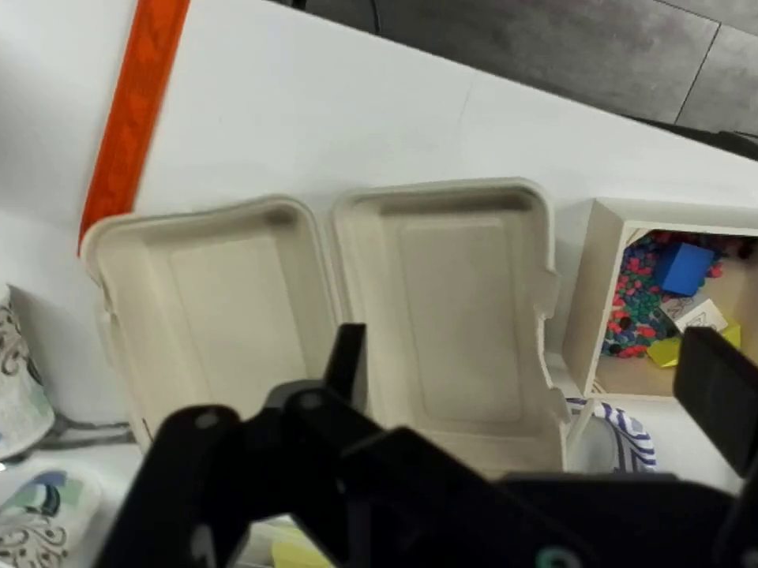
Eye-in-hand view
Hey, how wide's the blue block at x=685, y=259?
about 3.4cm
